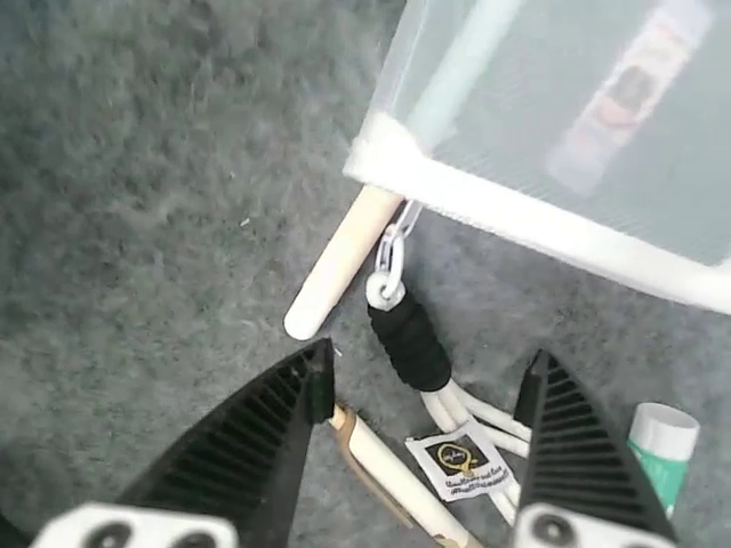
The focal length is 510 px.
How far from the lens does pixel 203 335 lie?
167 mm

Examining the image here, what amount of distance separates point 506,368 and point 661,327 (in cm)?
5.6

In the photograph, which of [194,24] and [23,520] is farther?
[23,520]

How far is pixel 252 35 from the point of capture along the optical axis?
0.15 metres

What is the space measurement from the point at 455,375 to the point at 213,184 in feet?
0.33

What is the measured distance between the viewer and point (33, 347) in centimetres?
16.3

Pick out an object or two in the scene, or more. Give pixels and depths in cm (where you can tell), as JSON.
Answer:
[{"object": "pen", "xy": [383, 462], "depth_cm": 17.6}, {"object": "tag", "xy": [459, 462], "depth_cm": 18.3}, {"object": "white cord", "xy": [486, 417]}, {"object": "pencil", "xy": [340, 260], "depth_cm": 15.9}, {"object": "glue stick", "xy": [661, 443], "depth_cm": 17.4}]

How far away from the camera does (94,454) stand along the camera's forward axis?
17.3 cm

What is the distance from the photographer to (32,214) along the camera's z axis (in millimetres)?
155

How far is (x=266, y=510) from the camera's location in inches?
3.25

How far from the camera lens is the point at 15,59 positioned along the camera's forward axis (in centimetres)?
14.5

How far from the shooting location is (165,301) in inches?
6.44

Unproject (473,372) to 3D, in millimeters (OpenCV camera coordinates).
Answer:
(33, 34, 178)

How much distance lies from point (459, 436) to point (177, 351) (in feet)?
0.33

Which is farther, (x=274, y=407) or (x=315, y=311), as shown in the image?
(x=315, y=311)

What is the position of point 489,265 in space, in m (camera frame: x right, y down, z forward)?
(0.037, -0.003, 0.170)

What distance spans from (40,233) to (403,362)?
11.7cm
